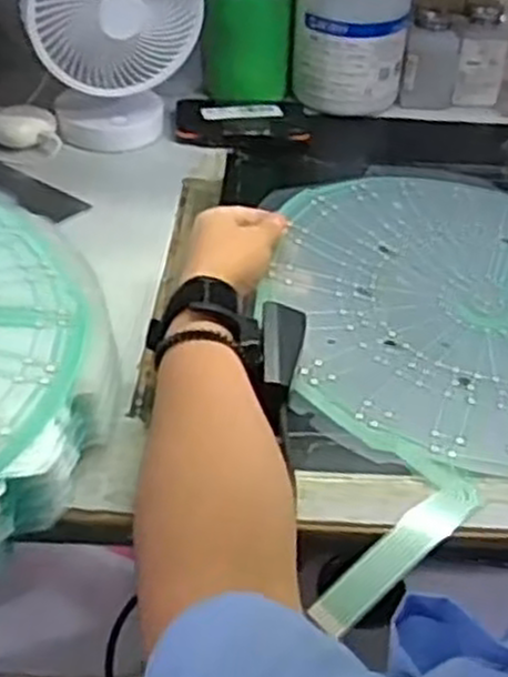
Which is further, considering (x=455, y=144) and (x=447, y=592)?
(x=455, y=144)

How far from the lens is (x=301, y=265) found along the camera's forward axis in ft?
2.121

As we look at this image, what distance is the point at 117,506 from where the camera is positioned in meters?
0.485

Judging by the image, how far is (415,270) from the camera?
0.667 metres

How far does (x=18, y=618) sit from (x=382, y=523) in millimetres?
311

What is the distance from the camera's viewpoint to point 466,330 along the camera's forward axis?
613 millimetres

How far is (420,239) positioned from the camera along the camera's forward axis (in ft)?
2.287

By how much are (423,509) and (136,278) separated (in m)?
0.279

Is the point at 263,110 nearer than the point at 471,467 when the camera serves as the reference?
No

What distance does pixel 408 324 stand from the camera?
24.19 inches

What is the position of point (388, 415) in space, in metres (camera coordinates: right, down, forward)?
(0.085, 0.048, 0.543)

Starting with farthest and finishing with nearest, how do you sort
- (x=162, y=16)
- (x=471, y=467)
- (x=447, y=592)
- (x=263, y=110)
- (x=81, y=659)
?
(x=263, y=110) > (x=162, y=16) > (x=81, y=659) > (x=447, y=592) > (x=471, y=467)

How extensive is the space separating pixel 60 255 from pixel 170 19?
0.909 ft

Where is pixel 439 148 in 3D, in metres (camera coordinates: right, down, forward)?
(0.195, -0.199, 0.890)

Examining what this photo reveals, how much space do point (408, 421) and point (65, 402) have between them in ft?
0.679

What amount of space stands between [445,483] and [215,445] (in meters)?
0.140

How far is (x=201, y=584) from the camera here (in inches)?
15.03

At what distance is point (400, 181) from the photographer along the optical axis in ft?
2.475

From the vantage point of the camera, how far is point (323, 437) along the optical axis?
1.732ft

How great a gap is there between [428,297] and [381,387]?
0.365 feet

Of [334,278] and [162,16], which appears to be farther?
[162,16]

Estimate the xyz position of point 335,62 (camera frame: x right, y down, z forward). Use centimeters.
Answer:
(8.1, -27.4, 84.8)

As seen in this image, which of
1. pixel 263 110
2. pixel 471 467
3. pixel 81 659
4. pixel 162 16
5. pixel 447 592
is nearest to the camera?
pixel 471 467
